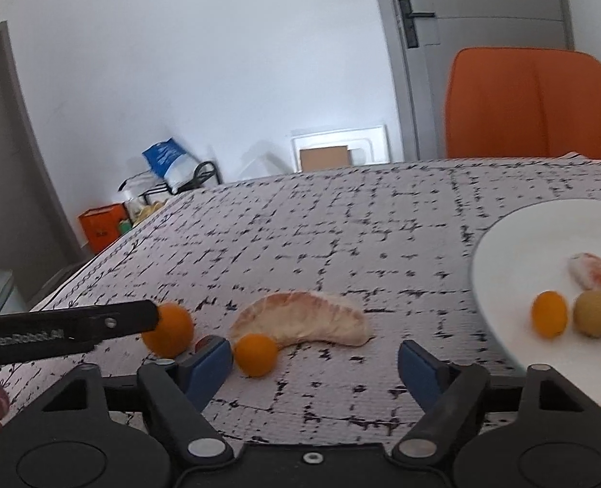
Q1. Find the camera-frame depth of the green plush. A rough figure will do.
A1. I don't see any green plush in this image.

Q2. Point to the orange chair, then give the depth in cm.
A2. (544, 105), 57 cm

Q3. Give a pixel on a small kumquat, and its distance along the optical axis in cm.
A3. (256, 355), 19 cm

